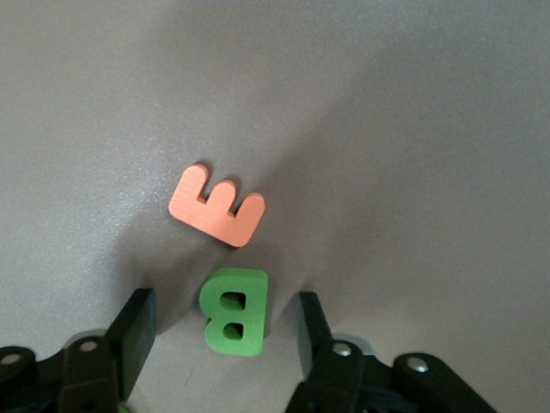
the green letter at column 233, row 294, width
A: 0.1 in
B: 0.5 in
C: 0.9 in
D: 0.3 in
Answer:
C
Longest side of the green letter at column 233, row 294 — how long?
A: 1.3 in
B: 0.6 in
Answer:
A
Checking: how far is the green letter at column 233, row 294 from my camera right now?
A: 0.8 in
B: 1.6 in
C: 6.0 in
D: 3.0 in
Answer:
C
